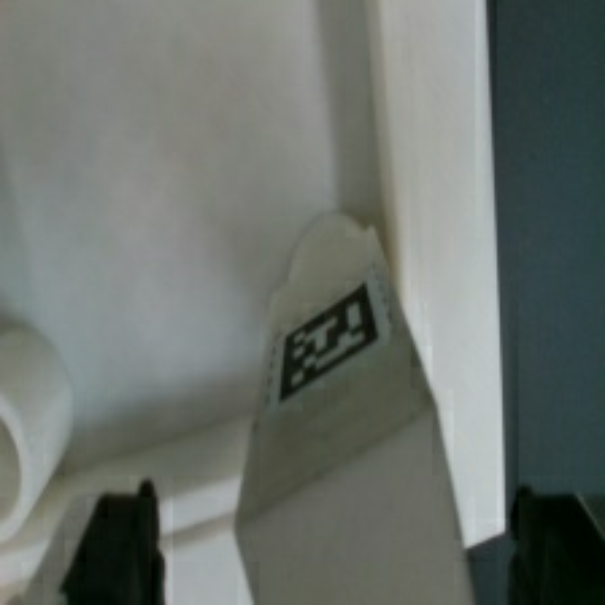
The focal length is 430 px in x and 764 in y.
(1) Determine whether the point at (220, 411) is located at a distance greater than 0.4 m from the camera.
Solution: No.
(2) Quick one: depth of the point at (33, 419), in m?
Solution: 0.137 m.
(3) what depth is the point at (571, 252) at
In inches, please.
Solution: 5.9 in.
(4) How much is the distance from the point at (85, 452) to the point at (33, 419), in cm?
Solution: 2.6 cm.
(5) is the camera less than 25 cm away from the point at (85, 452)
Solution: Yes.
